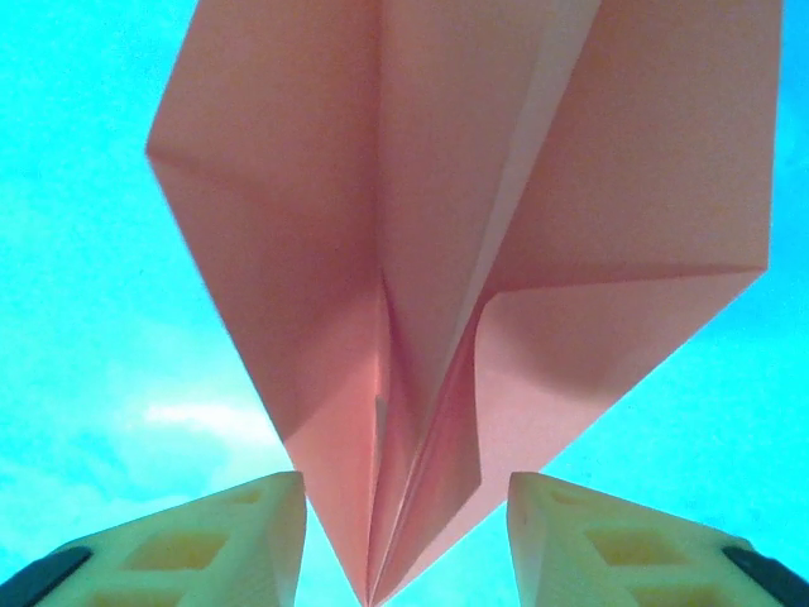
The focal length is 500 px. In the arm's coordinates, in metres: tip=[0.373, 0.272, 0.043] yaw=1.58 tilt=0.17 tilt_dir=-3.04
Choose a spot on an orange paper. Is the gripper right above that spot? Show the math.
Orange paper: at (459, 214)
Where the gripper would land: (408, 495)
Error right in the picture: about 0.007 m
Error up in the picture: about 0.053 m
Picture right, in the arm's axes = (cos(yaw), sin(yaw)) = (cos(1.58), sin(1.58)) = (-0.009, 1.000)
Picture up, in the arm's axes = (-sin(yaw), cos(yaw)) = (-1.000, -0.009)
Move = error right * picture right + error up * picture up = 0.007 * (-0.009, 1.000) + 0.053 * (-1.000, -0.009) = (-0.053, 0.007) m
Target = tip + move = (0.373, 0.272) + (-0.053, 0.007) = (0.320, 0.279) m
Length of the move = sqrt((-0.053)^2 + 0.007^2) = 0.053 m
Lined up (within 0.02 m)? 0.053 >= 0.02, so no
